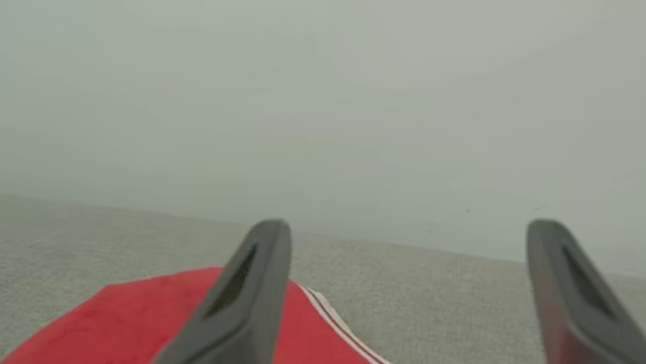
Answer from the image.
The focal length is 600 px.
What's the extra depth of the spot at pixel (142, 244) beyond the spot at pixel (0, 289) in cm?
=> 6.7
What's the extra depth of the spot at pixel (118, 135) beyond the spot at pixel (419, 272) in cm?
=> 28.4
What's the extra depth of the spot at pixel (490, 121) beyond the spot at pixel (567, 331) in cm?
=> 47.3
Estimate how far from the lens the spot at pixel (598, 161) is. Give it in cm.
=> 52.7
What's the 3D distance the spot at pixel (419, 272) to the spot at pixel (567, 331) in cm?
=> 34.2
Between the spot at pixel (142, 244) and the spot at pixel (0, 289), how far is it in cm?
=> 9.8
